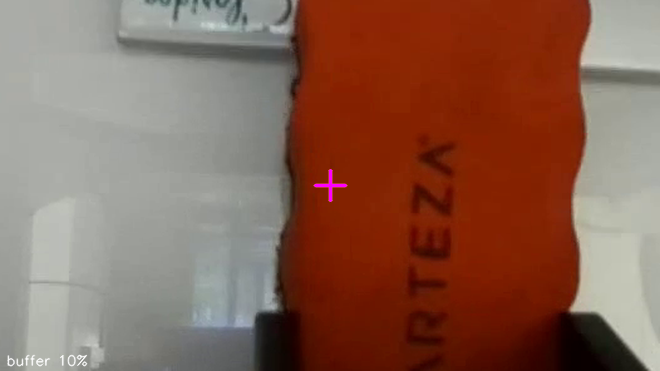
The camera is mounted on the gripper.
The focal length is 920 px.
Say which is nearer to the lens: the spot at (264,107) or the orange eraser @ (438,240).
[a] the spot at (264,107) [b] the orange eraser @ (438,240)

[b] the orange eraser @ (438,240)

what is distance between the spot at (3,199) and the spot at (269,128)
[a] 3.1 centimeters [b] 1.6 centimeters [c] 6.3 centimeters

[c] 6.3 centimeters

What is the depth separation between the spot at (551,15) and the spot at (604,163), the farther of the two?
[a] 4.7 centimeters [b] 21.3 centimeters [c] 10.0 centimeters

[a] 4.7 centimeters

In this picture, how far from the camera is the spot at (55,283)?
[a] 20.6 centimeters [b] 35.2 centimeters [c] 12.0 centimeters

[a] 20.6 centimeters

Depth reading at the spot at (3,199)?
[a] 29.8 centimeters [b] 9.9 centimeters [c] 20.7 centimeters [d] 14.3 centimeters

[c] 20.7 centimeters

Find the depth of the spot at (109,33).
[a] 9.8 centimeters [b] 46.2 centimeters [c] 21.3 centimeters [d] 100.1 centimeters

[c] 21.3 centimeters

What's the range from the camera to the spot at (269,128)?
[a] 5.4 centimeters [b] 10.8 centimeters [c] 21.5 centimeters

[c] 21.5 centimeters

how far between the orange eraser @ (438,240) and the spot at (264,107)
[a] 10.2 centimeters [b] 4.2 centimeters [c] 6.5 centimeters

[c] 6.5 centimeters

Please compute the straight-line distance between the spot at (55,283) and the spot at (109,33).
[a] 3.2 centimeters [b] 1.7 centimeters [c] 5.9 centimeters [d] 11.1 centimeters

[c] 5.9 centimeters

